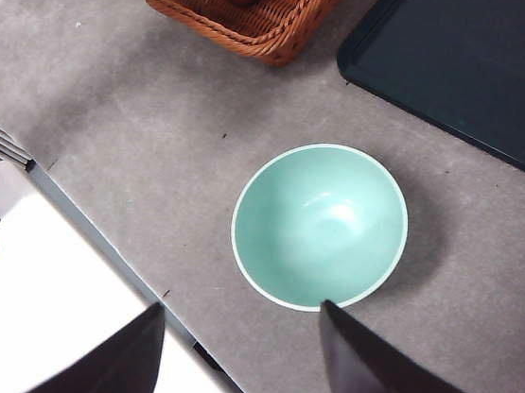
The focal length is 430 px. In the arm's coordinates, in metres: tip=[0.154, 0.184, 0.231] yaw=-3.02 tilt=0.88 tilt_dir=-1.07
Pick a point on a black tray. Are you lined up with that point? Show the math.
Black tray: pixel (446, 53)
Going straight down, the gripper lands at: (361, 372)
Gap right in the image ≈ 0.095 m
Gap up in the image ≈ 0.244 m
Image right, in the arm's axes = (cos(yaw), sin(yaw)) = (cos(-3.02), sin(-3.02)) = (-0.993, -0.121)
Image up, in the arm's axes = (-sin(yaw), cos(yaw)) = (0.121, -0.993)
Move = gap right · image right + gap up · image up = 0.095 · (-0.993, -0.121) + 0.244 · (0.121, -0.993) = (-0.065, -0.254) m
Goal = tip + move = (0.154, 0.184) + (-0.065, -0.254) = (0.089, -0.070) m
Distance to move = √((-0.065)² + (-0.254)²) = 0.262 m
Lined up (within 0.02 m)? 0.262 ≥ 0.02, so no
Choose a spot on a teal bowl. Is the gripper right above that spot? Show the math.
Teal bowl: pixel (320, 226)
Going straight down, the gripper lands at: (361, 372)
Gap right in the image ≈ -0.019 m
Gap up in the image ≈ 0.108 m
Image right, in the arm's axes = (cos(yaw), sin(yaw)) = (cos(-3.02), sin(-3.02)) = (-0.993, -0.121)
Image up, in the arm's axes = (-sin(yaw), cos(yaw)) = (0.121, -0.993)
Move = gap right · image right + gap up · image up = -0.019 · (-0.993, -0.121) + 0.108 · (0.121, -0.993) = (0.032, -0.105) m
Goal = tip + move = (0.154, 0.184) + (0.032, -0.105) = (0.186, 0.079) m
Distance to move = √(0.032² + (-0.105)²) = 0.110 m
Lined up (within 0.02 m)? 0.110 ≥ 0.02, so no
